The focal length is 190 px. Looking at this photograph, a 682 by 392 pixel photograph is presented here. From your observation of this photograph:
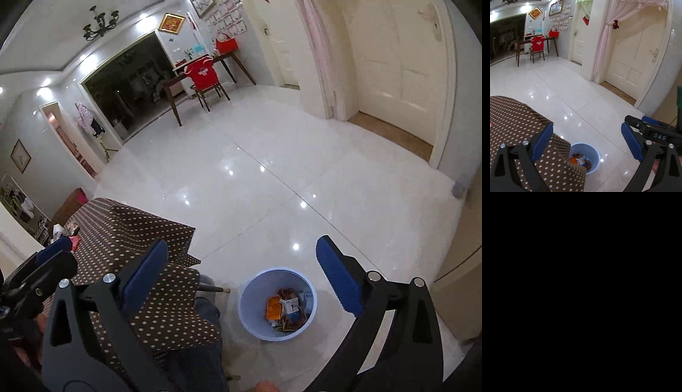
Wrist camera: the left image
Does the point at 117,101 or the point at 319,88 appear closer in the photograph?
the point at 319,88

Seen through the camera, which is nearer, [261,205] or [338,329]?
[338,329]

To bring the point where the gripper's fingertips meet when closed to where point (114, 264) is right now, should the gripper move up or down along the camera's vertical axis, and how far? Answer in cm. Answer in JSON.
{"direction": "down", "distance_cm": 7.1}

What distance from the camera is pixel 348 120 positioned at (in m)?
1.360

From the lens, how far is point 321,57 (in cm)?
103.7

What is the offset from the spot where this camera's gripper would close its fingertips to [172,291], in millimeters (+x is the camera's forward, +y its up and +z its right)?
(124, -134, -113)

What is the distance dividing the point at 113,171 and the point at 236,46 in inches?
122.33

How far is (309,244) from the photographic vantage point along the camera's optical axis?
2.735 ft

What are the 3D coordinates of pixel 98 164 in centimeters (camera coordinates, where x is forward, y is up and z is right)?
(343.1, 51.3, -338.4)

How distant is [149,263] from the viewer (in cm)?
8.5

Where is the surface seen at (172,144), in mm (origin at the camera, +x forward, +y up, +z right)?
(2365, 567, -932)

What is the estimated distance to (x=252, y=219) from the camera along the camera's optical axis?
3.512ft

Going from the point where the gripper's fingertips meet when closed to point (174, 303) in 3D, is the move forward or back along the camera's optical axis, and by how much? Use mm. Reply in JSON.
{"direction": "forward", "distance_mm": 117}

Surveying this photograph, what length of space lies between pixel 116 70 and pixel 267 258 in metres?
5.867

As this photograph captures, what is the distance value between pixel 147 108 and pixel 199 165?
443.5cm

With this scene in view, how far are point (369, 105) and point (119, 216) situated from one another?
179.7 centimetres

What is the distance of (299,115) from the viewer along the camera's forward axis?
167.7cm

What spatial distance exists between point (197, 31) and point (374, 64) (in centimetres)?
400.5

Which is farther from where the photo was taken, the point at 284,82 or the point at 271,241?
the point at 284,82

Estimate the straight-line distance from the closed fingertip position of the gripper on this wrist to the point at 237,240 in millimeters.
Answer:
918

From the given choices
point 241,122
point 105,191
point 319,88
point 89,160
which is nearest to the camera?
point 319,88

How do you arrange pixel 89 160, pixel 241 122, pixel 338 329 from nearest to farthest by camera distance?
pixel 338 329
pixel 241 122
pixel 89 160

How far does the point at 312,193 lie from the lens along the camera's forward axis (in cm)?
102.6

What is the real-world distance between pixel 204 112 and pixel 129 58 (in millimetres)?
3617

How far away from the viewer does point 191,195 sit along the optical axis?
1443 millimetres

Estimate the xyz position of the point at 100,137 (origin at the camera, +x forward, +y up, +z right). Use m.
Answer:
(3.491, 1.206, -3.473)

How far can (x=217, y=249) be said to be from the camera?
101.5 cm
